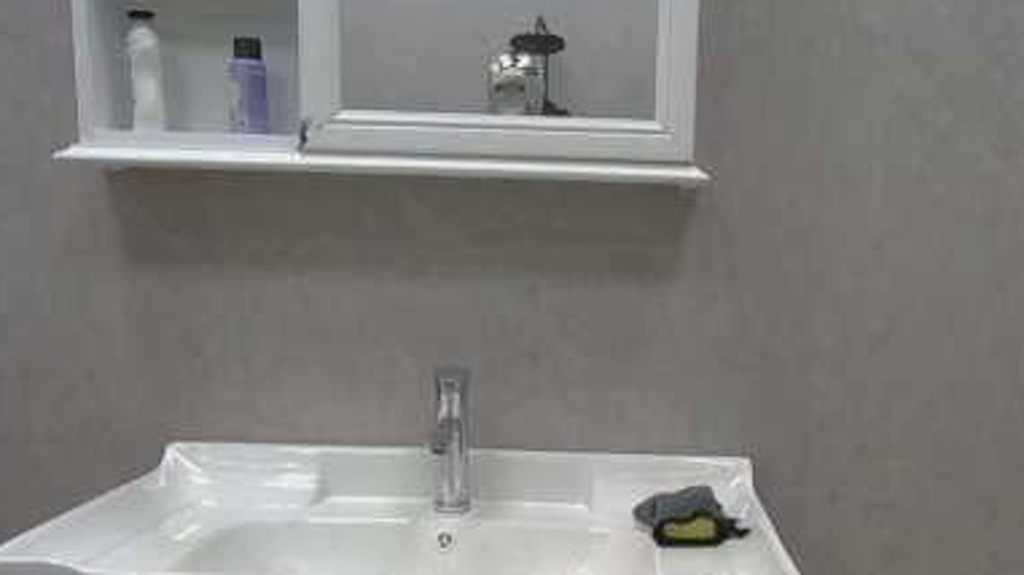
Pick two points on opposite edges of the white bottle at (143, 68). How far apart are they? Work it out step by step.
Actual size: about 14.6 cm
Edges: (138, 9), (149, 129)
Size in the image = sqrt((149 - 138)^2 + (129 - 9)^2) = 121 px
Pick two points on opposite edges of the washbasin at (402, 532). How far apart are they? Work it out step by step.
Actual size: about 79.4 cm
Edges: (50, 523), (778, 542)
Size in the image = sqrt((778 - 50)^2 + (542 - 523)^2) = 728 px
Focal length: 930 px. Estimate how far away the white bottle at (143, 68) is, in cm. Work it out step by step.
Depth = focal length * actual size / size in the image = 930 * 14.6 / 121 = 112.2 cm
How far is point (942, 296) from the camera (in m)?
1.27
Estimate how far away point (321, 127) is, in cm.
110.8
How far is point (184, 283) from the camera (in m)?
1.23
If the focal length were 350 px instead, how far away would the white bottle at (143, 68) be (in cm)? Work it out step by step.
Depth = focal length * actual size / size in the image = 350 * 14.6 / 121 = 42.2 cm
